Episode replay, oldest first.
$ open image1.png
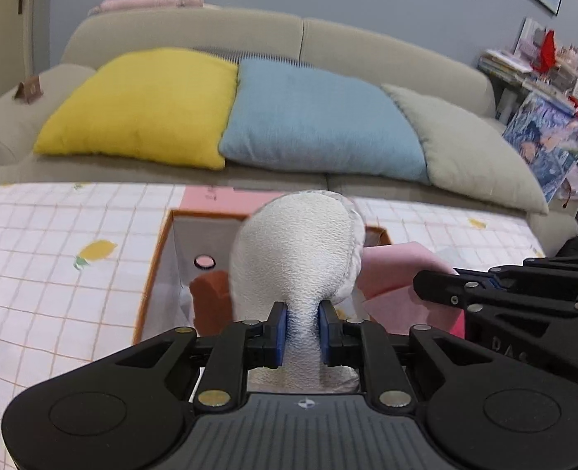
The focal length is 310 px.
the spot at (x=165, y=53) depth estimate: 0.660 m
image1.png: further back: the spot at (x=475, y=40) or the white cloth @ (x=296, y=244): the spot at (x=475, y=40)
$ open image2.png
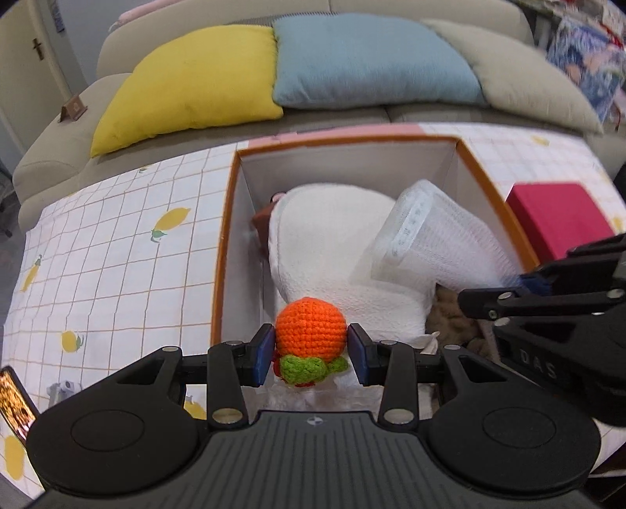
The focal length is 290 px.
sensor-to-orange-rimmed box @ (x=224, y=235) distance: 0.193 m
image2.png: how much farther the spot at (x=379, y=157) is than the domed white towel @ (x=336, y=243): 0.056 m
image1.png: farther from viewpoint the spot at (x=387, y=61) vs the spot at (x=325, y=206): the spot at (x=387, y=61)
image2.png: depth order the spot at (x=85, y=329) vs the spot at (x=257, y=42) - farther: the spot at (x=257, y=42)
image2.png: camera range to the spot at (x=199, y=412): 0.231 m
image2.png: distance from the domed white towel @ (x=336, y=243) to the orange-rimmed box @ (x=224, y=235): 0.078 m
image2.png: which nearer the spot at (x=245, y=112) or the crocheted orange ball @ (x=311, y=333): the crocheted orange ball @ (x=311, y=333)
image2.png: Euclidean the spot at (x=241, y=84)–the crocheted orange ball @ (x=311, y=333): 0.473 m
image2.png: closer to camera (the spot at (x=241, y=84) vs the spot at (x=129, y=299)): the spot at (x=129, y=299)
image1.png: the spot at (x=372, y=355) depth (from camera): 0.078 m
